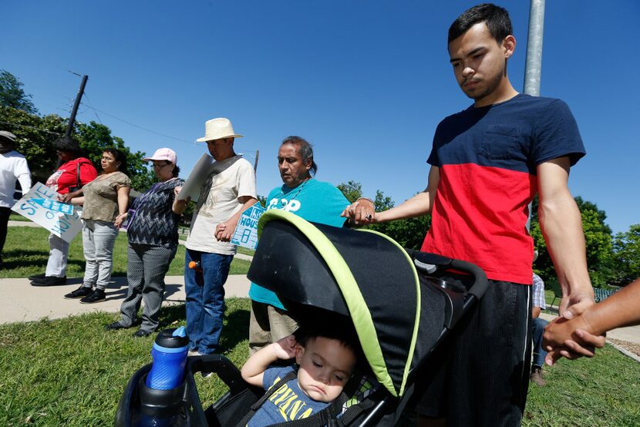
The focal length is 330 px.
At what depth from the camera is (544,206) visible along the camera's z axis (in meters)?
1.50

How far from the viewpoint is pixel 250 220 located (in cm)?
317

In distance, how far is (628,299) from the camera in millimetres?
961

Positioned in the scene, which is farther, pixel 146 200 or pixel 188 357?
pixel 146 200

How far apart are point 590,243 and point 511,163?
40697mm

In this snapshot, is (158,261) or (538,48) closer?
(538,48)

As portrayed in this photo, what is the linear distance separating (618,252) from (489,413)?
121 feet

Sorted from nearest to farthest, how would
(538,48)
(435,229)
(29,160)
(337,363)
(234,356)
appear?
(337,363) → (435,229) → (538,48) → (234,356) → (29,160)

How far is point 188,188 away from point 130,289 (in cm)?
159

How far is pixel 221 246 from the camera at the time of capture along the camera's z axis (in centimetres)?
346

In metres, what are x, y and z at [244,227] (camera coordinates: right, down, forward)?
(-0.71, 0.14, 3.13)

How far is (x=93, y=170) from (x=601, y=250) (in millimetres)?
41959

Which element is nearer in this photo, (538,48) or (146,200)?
(538,48)

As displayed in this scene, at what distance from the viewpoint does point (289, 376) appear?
1677 millimetres

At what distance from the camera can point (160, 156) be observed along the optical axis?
407cm

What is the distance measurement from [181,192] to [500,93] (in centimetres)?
308

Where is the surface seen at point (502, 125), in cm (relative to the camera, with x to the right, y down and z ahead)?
(90, -44, 164)

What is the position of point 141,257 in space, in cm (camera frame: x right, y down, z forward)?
(-219, 54, 405)

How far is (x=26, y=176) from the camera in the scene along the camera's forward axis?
212 inches

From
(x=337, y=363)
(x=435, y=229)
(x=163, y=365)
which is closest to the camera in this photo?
(x=163, y=365)

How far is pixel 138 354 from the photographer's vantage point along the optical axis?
11.4 feet

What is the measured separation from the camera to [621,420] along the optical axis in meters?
3.33

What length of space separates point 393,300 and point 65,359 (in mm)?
3455
